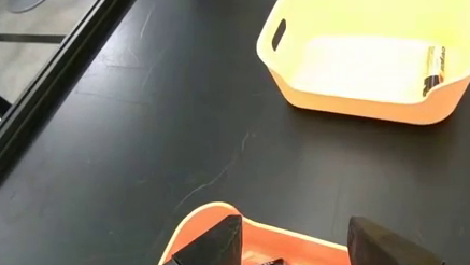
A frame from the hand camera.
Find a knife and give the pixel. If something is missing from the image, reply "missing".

missing

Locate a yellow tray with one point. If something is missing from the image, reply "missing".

(379, 47)

